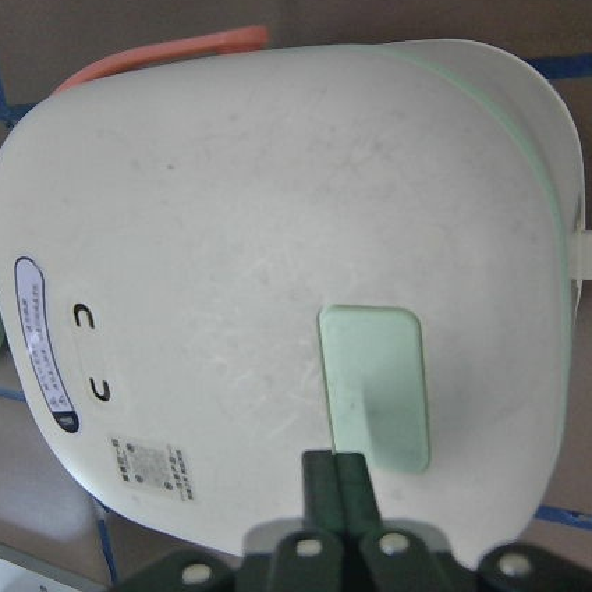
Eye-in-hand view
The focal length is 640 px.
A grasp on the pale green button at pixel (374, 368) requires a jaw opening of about 0.025 meters.
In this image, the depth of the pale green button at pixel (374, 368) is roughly 0.158 meters.
